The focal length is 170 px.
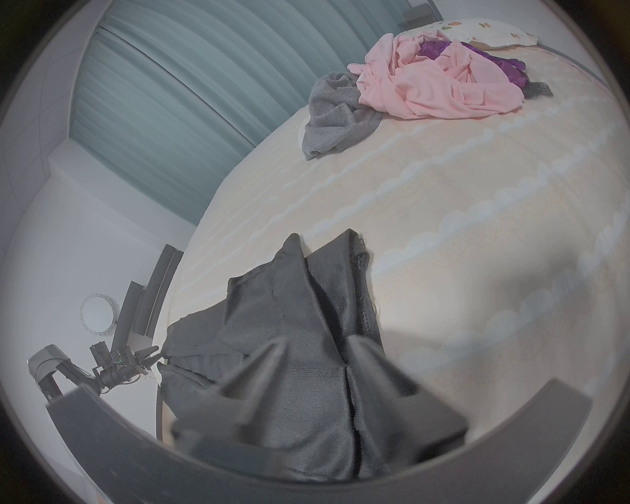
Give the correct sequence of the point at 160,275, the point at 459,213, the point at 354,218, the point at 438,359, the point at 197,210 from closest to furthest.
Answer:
the point at 438,359 < the point at 459,213 < the point at 354,218 < the point at 160,275 < the point at 197,210

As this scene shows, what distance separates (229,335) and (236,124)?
1653 mm

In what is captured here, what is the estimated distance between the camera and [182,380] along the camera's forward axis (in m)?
0.225

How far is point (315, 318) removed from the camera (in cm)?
12.9

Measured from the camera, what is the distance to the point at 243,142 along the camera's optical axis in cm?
131.6

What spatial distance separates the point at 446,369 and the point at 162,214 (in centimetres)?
297.5

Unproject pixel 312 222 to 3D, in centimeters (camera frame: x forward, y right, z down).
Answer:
(21.3, -0.3, -3.6)

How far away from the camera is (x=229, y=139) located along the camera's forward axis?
4.197 feet

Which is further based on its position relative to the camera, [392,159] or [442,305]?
[392,159]

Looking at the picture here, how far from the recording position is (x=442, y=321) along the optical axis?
87mm

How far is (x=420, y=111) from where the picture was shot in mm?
166

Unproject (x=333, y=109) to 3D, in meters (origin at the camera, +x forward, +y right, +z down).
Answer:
(0.233, 0.031, -0.238)

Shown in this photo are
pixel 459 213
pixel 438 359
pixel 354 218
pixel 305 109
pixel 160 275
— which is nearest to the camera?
pixel 438 359

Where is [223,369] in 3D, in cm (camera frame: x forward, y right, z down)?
(18.3, -12.3, 15.8)

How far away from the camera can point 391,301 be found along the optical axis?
0.115 metres

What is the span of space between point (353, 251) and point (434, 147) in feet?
0.501

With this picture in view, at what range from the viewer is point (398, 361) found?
0.305ft

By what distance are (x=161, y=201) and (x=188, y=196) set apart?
21.30 inches

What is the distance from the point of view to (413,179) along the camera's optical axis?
0.481ft

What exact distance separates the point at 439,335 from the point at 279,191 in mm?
337

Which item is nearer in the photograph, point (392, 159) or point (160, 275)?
point (392, 159)

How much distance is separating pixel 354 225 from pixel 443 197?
0.284ft
